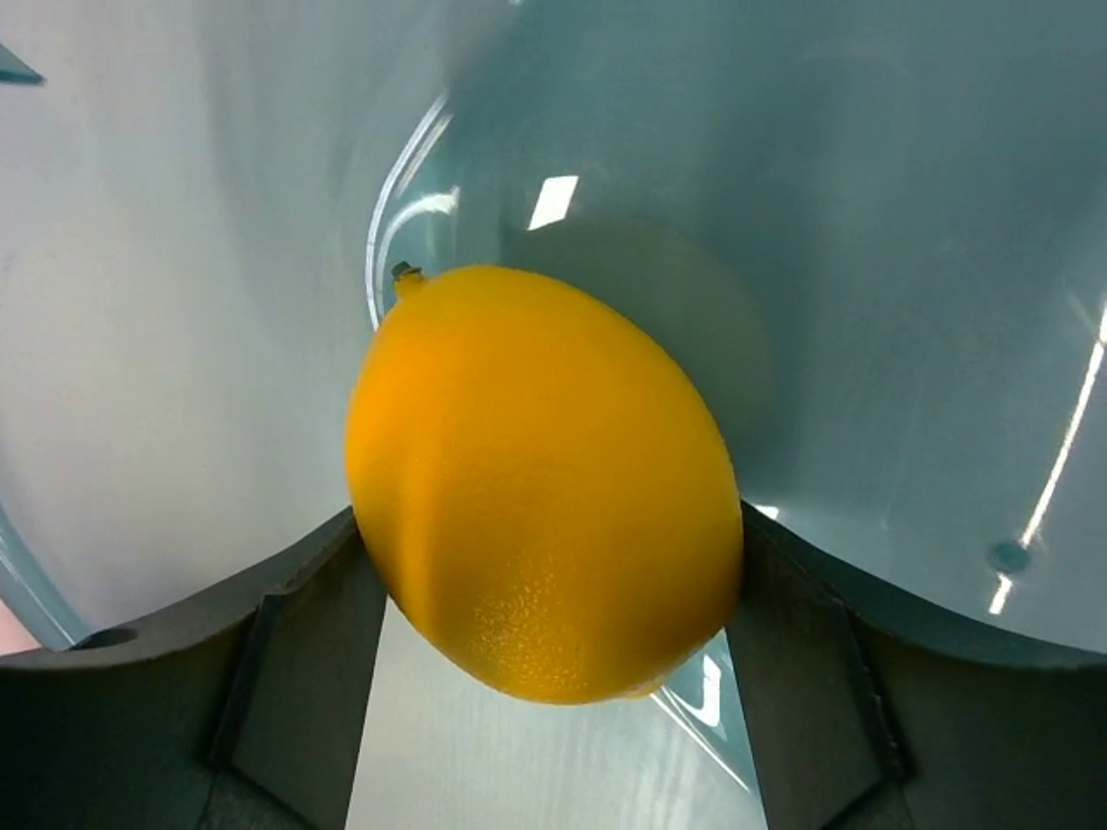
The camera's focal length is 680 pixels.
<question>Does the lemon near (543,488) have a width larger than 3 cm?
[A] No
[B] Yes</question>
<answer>B</answer>
